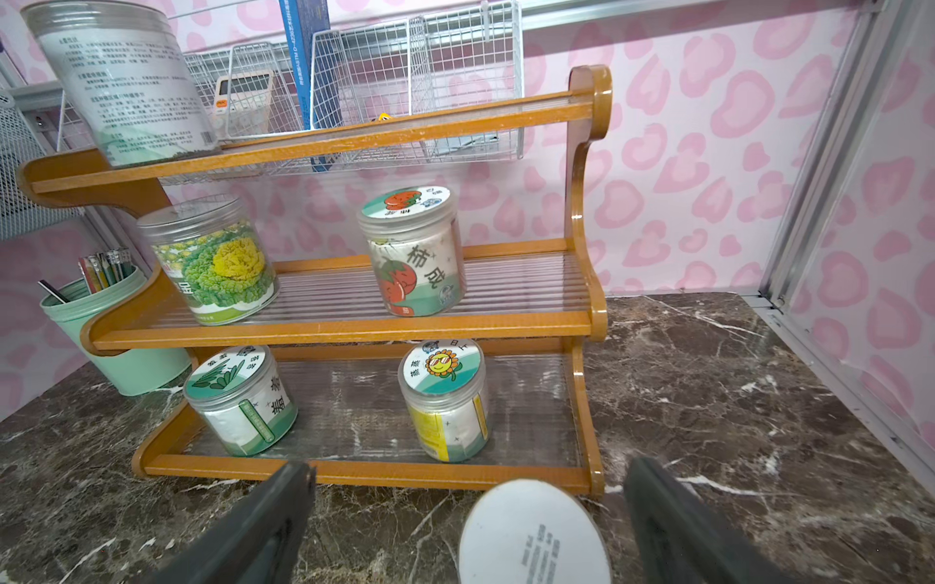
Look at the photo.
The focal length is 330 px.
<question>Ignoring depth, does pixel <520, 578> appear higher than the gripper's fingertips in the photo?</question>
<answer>no</answer>
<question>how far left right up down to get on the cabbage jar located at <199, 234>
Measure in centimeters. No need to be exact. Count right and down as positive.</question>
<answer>-24, +0</answer>
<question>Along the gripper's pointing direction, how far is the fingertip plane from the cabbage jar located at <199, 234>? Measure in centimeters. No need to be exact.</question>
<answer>21</answer>
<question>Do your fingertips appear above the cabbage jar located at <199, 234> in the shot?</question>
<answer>no</answer>
